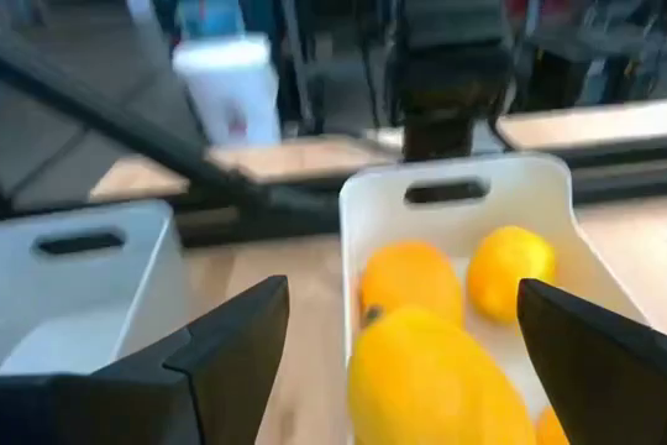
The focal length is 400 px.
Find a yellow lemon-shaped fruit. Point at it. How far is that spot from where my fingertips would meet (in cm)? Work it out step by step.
Where the fingertips would meet: pixel (408, 292), depth ≈ 10.9 cm
Yellow lemon-shaped fruit: pixel (513, 257), depth ≈ 22.3 cm
Ahead = object depth - fingertip depth = 22.3 - 10.9 = 11.4 cm
Right of the fingertips ≈ 7.0 cm
Down from the fingertips ≈ 0.0 cm
Straight-line distance = √(ahead² + right² + down²) = √(11.4² + 7.0² + 0.0²) = 13.4 cm
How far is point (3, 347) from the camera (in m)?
0.251
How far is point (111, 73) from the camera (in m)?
3.299
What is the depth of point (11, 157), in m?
2.511
